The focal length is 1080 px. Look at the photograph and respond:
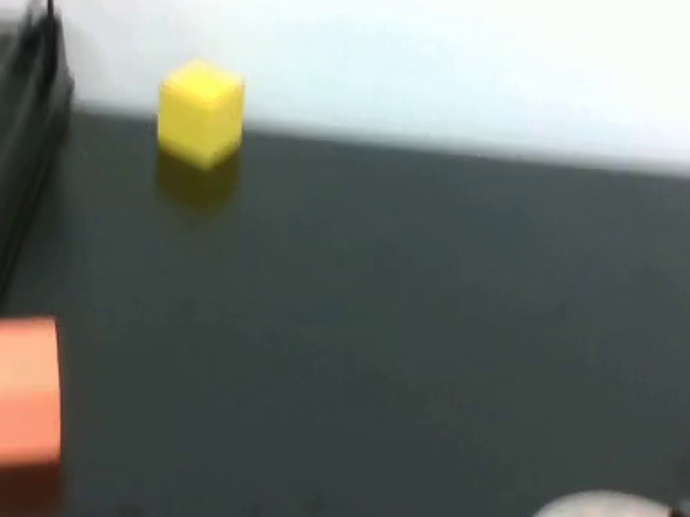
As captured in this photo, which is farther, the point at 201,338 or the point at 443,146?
the point at 443,146

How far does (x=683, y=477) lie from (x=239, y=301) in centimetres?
21.6

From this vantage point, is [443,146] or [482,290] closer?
[482,290]

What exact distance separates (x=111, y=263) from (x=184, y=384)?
0.09m

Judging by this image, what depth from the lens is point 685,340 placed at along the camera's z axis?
1.800 ft

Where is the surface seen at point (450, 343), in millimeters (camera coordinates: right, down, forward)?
(51, 41, 518)

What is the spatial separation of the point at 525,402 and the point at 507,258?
0.11 m

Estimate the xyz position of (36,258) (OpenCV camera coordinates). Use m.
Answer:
(-0.148, 0.000, 0.515)

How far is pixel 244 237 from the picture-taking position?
0.56 metres

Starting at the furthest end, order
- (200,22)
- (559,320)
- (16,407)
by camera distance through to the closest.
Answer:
(200,22), (559,320), (16,407)

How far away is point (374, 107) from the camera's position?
65.7cm

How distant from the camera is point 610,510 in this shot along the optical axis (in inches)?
16.64

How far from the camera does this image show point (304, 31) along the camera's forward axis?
2.058 feet

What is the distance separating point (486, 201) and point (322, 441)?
21.7cm

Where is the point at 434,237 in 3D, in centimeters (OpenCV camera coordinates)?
(4.9, -1.2, 58.4)

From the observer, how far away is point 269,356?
0.49 metres

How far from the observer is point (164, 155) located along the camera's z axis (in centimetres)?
59.9

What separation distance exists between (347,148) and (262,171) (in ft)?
0.20

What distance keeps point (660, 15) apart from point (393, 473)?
0.33 metres

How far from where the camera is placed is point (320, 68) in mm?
642

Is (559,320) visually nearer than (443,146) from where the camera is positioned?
Yes

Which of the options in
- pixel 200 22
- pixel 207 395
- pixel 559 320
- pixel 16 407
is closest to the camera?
pixel 16 407

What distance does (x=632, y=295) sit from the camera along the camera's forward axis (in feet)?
1.87
